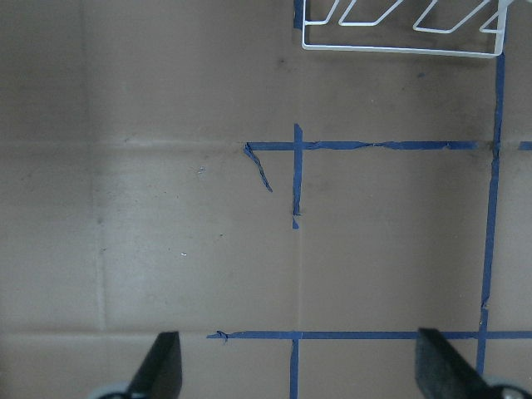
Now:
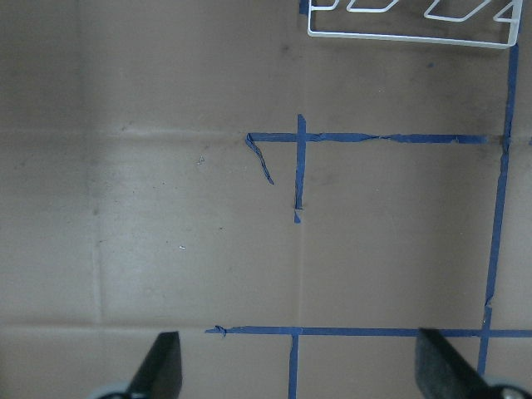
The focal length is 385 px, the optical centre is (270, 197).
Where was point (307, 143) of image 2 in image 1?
[304, 151]
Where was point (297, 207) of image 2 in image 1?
[295, 213]
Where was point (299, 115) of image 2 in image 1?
[296, 124]
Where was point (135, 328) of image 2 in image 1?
[139, 335]
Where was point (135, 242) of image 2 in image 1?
[138, 249]
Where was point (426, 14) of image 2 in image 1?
[415, 27]
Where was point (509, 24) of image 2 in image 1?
[494, 35]
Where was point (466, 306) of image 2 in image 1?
[463, 308]
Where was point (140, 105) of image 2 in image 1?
[142, 117]
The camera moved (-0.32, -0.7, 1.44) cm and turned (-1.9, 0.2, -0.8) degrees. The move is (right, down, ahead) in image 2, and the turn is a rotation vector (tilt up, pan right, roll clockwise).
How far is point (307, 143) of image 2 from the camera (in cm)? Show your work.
Match in image 1: (304, 151)
Lens distortion: small
Without the rotation = (304, 151) rotated by (1.9, -0.2, 0.8) degrees = (304, 138)
Disparity in y = 138 - 143 = -5 px, too small to triangulate
Estimated depth ~ 44.9 cm
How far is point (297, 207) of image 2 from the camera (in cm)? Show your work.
Match in image 1: (295, 213)
Lens distortion: small
Without the rotation = (295, 213) rotated by (1.9, -0.2, 0.8) degrees = (293, 201)
Disparity in y = 201 - 207 = -6 px, too small to triangulate
Estimated depth ~ 46.1 cm
